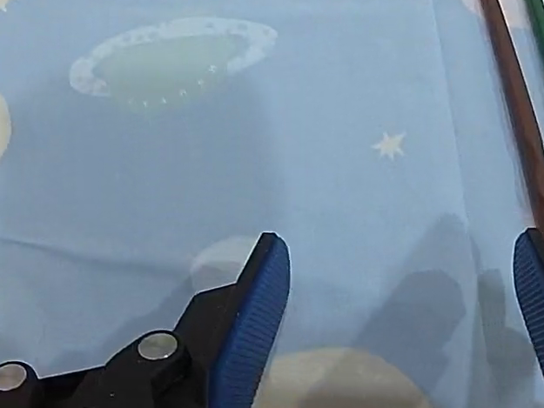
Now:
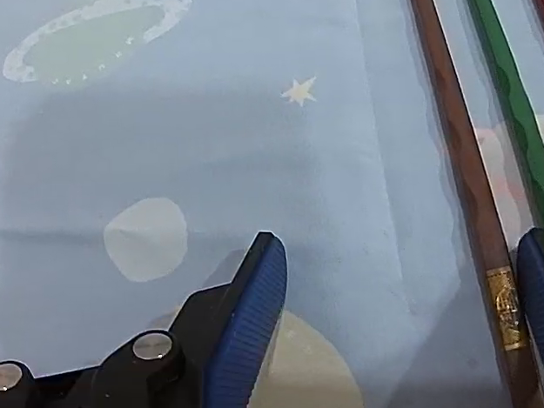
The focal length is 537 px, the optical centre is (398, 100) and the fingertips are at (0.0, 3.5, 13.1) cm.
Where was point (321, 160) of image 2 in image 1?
[411, 216]
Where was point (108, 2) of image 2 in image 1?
[187, 23]
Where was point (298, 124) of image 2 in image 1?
[388, 179]
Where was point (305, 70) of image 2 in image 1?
[393, 125]
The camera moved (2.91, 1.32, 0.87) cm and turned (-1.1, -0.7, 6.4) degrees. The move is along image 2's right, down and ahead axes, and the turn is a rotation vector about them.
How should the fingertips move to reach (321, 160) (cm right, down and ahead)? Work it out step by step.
Same point in image 1: (411, 216)
Lens distortion: small
Corrected for the turn = (411, 216) rotated by (1.1, 0.7, -6.4) degrees = (430, 203)
Parallax in x = 430 - 321 = 109 px
Pixels from centre = 430 - 398 = 32 px
Depth = (focal length × move right - pixels from centre × move ahead) / parallax = (537 × 2.91 - 32 × 0.87) / 109 = (1562.67 - 27.84) / 109 = 1534.83 / 109 = 14.1 cm
Right of the camera = (x - centre x) × depth / focal length = (321 - 398) × 14.1 / 537 = -2.0 cm
Down from the camera = (y - centre y) × depth / focal length = (160 - 100) × 14.1 / 537 = 1.6 cm
From the fingertips = (right, down, depth) - fingertips = (-2.0, 1.6, 14.1) - (0.0, 3.5, 13.1) = (-2.0, -1.9, 1.0) cm
Between the fingers? maybe
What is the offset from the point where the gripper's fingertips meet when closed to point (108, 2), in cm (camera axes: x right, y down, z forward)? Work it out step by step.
Same point in image 1: (187, 23)
Lens distortion: too large to triangulate
Estimated depth ≈ 17.4 cm
Right of the camera ≈ -10.7 cm
Down from the camera ≈ -3.6 cm
From the fingertips = (right, down, depth) - fingertips = (-10.7, -3.6, 17.4) - (0.0, 3.5, 13.1) = (-10.7, -7.1, 4.3) cm
Between the fingers? no
